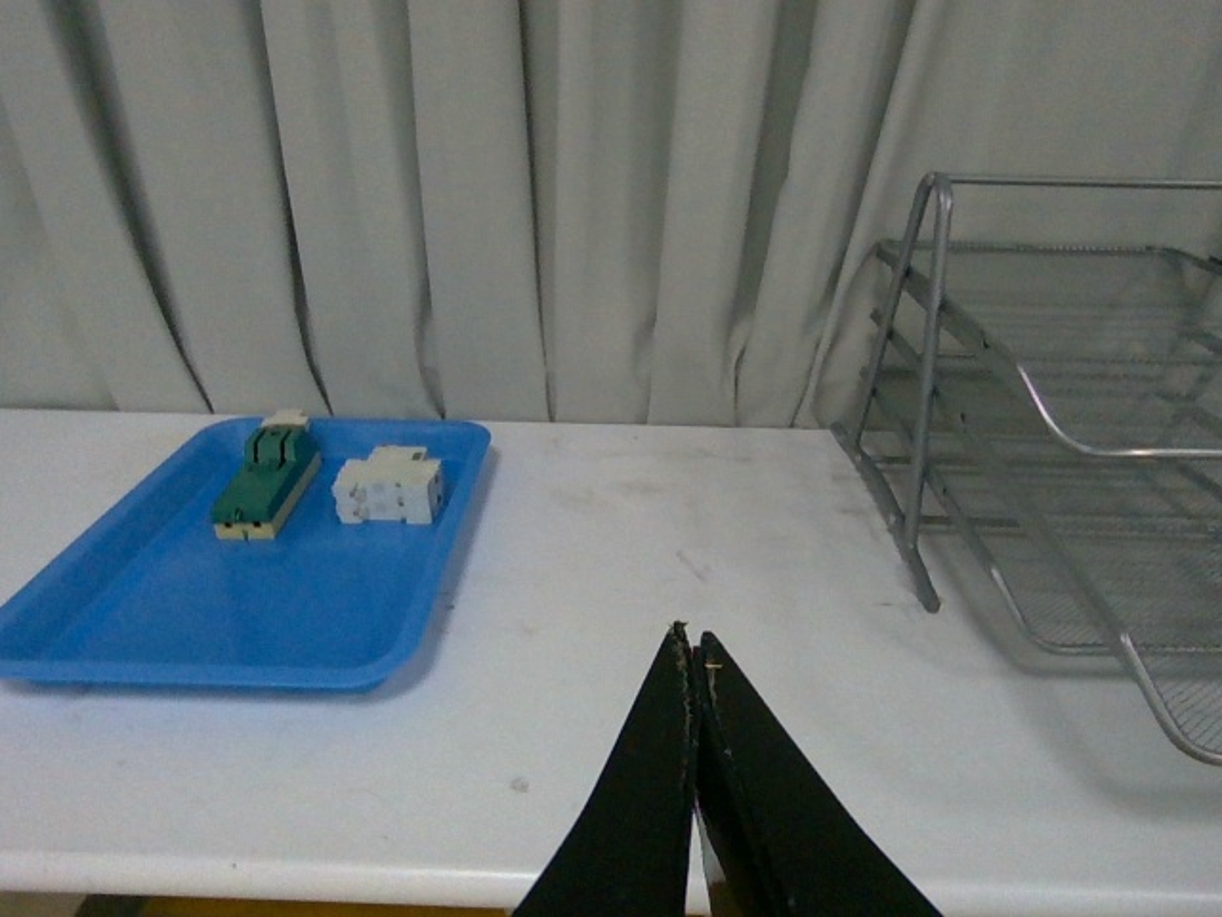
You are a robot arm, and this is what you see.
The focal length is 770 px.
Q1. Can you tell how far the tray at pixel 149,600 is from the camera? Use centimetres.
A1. That's 51.8cm.

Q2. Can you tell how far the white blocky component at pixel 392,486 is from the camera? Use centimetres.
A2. That's 58.6cm.

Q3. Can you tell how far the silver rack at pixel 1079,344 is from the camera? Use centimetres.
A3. That's 68.1cm.

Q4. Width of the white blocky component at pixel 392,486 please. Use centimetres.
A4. Around 8.3cm across.

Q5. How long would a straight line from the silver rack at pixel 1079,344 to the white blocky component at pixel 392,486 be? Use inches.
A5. ~24.1in

